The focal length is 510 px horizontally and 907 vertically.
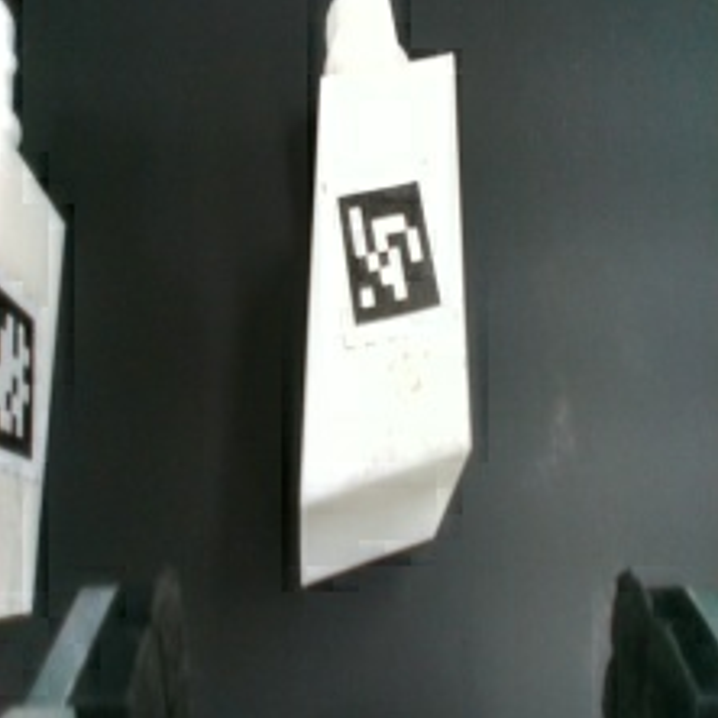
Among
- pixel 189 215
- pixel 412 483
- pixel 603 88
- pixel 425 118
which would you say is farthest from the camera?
pixel 603 88

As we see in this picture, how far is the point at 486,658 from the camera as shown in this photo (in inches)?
5.03

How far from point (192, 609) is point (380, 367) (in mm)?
58

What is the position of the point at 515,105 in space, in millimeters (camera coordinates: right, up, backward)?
(55, 51, -180)

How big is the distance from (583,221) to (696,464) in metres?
0.05

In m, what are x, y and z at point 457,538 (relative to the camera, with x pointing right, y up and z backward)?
(0.026, -0.027, -0.136)

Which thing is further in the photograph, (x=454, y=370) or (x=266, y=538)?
(x=266, y=538)

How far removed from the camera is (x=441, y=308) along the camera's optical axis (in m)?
0.11

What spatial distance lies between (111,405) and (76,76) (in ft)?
0.23

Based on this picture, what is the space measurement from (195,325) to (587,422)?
0.11 meters

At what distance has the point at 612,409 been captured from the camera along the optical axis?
150mm

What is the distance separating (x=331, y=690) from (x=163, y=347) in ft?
0.23

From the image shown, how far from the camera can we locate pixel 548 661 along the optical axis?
0.13m

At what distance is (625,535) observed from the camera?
0.14 meters

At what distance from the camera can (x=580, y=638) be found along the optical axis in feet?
0.43

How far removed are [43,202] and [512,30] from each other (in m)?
0.16

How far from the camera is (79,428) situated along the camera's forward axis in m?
0.13

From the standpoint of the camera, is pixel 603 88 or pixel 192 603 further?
pixel 603 88

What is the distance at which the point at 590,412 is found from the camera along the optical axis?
5.89 inches

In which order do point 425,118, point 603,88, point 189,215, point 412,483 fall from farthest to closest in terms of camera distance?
point 603,88
point 189,215
point 425,118
point 412,483

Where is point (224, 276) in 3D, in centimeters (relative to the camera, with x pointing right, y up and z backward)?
(-3.9, 1.4, -15.1)

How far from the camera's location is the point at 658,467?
0.481 feet

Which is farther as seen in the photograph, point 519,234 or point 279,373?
point 519,234
